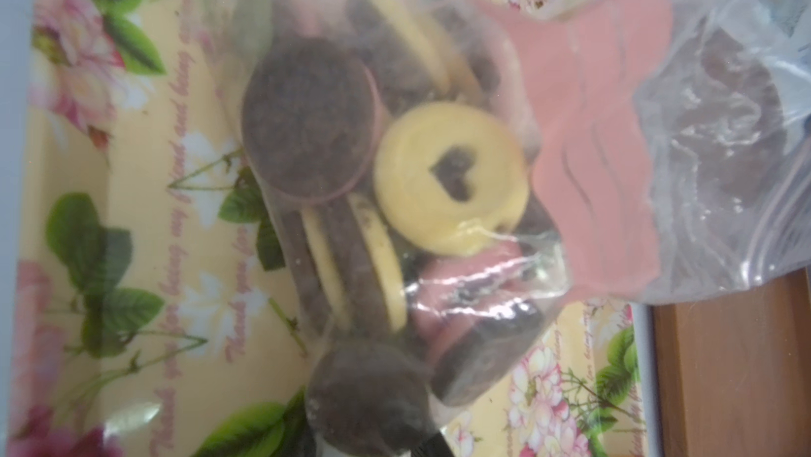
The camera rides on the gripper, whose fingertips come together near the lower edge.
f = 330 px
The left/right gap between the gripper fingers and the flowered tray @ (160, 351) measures 52 millimeters to the left.
